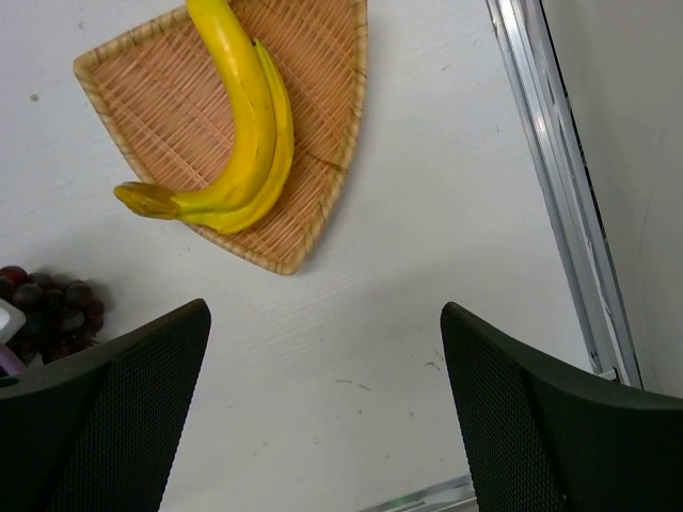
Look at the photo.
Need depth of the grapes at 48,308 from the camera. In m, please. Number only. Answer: 0.337
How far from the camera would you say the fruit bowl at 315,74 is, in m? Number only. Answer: 0.328
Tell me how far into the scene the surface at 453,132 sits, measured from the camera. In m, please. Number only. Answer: 0.360
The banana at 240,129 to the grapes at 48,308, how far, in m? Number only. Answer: 0.219
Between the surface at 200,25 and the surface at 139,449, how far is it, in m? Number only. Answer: 0.260
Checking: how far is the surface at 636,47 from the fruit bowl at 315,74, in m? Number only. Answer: 0.231
